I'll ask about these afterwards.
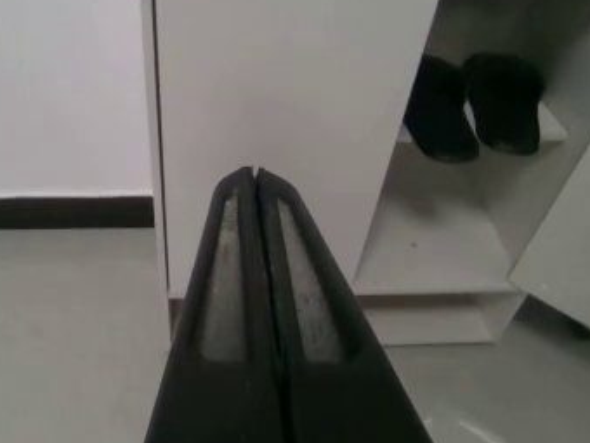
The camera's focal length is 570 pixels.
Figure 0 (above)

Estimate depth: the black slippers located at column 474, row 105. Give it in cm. 84.5
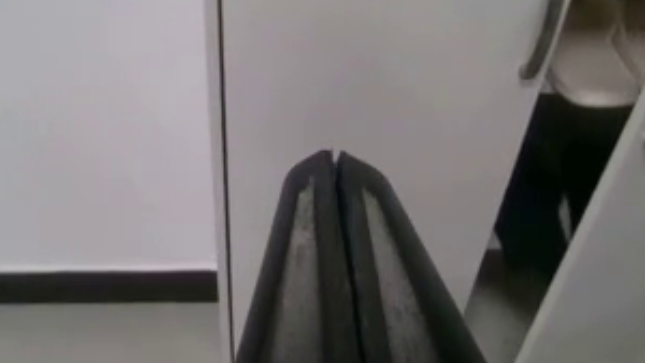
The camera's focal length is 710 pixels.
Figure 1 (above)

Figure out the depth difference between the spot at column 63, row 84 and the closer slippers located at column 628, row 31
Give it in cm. 16.1
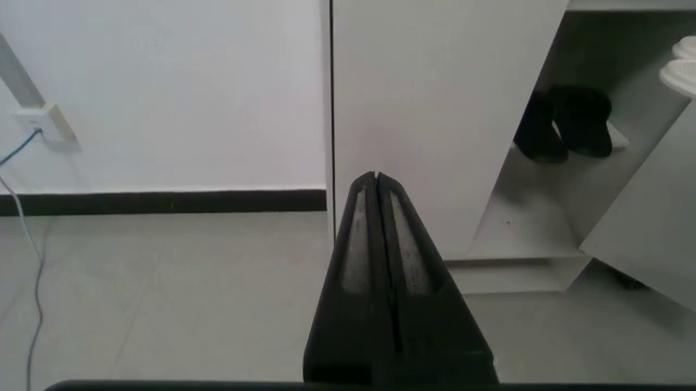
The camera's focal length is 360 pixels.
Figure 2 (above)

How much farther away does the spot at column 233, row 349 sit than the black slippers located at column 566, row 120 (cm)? 10.1
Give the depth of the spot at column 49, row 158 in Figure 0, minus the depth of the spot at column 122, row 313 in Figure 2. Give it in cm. 15.7
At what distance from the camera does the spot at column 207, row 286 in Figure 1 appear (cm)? 121.6
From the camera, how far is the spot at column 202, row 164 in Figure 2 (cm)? 91.9
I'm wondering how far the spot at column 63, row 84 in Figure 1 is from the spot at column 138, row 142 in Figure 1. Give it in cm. 13.5
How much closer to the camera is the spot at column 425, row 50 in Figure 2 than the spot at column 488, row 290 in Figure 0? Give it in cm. 50.9
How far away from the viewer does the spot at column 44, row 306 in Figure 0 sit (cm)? 96.8
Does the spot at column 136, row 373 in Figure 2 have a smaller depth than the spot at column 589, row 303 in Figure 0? yep
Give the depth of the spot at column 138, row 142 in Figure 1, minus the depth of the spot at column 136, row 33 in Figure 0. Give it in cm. 16.1
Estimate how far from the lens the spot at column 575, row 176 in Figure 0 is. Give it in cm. 78.7
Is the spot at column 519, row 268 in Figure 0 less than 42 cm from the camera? nope
